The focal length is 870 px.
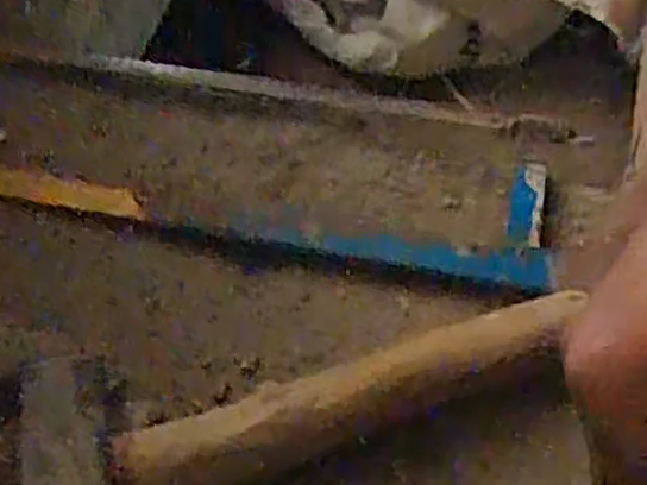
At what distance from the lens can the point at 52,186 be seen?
460 millimetres

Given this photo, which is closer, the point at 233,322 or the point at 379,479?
the point at 379,479

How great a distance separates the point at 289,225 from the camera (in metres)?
0.446

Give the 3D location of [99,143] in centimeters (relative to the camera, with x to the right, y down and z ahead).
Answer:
(-12.2, -5.4, 47.3)

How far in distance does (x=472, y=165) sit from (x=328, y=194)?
0.269 feet

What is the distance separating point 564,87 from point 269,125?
342 mm

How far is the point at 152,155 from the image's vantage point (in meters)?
0.473

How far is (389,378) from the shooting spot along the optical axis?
1.252ft

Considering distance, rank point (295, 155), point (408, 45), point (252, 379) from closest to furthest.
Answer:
point (252, 379) < point (295, 155) < point (408, 45)

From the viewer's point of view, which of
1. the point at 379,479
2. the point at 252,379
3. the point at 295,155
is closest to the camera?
the point at 379,479

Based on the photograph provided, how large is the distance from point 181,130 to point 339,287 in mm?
128

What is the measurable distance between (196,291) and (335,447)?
0.110 m

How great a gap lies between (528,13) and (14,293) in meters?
0.450

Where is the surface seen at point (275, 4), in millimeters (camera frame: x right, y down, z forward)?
(-43, -211, 774)

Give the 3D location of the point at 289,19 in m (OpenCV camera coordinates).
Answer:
(-0.030, -0.199, 0.781)

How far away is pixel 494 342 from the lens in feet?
1.285

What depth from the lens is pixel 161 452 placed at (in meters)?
0.370

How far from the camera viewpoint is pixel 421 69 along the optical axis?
2.402 ft

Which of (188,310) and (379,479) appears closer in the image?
(379,479)

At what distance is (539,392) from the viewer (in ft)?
1.253

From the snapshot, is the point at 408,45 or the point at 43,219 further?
the point at 408,45

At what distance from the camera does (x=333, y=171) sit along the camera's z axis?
1.536 ft

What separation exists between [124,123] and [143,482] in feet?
0.671
